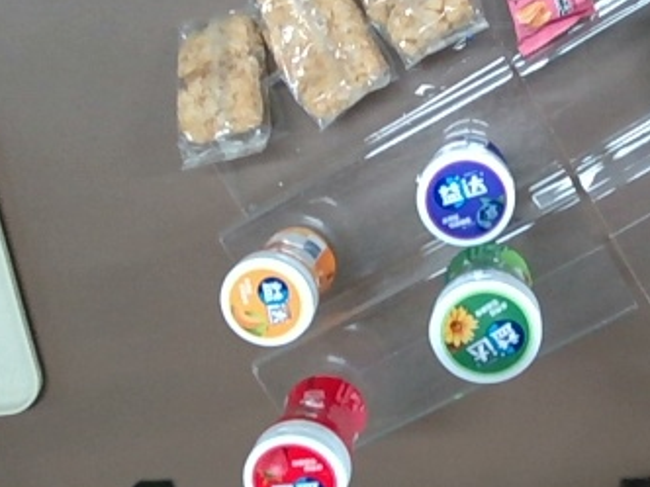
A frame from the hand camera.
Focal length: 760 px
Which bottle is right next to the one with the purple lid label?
The green one
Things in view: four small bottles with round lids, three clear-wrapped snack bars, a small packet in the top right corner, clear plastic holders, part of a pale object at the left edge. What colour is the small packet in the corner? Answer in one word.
Pink
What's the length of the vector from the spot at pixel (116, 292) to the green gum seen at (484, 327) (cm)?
39.0
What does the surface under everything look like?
Plain, flat and greyish-brown
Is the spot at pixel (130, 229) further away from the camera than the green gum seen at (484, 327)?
Yes
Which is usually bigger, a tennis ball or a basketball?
A basketball
